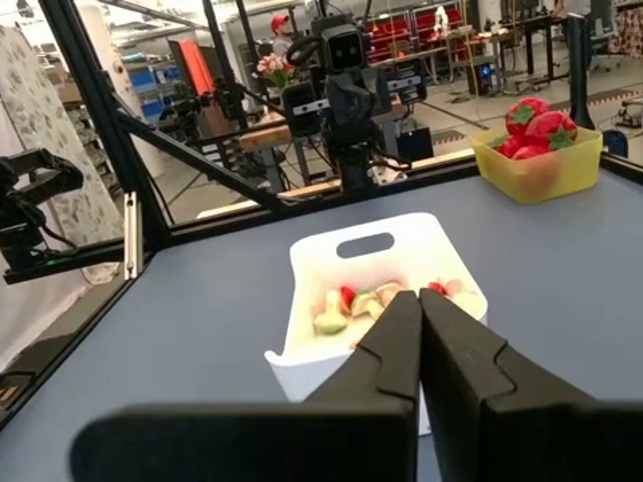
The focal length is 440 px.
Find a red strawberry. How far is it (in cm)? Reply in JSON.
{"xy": [531, 106], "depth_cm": 65.2}
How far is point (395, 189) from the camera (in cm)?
73.9
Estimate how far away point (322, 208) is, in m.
0.74
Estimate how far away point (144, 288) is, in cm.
58.3
